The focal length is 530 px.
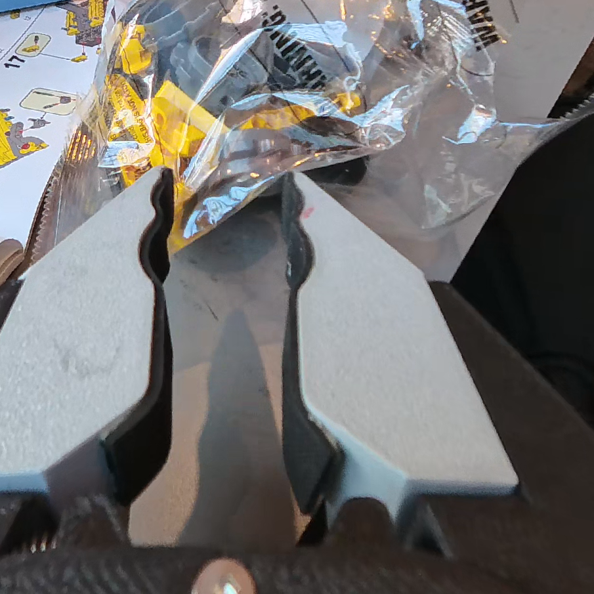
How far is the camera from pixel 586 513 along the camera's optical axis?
0.069 m

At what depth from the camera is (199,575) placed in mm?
55

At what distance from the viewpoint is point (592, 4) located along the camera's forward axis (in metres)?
0.387

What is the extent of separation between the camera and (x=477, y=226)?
0.766 feet

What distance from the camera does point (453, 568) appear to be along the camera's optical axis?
2.32 inches

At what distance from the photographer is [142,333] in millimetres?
82

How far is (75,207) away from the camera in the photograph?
16.9cm

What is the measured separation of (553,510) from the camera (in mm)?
69

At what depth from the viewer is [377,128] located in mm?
168

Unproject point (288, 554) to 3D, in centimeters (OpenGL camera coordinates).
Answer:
(-0.2, -2.5, -5.7)
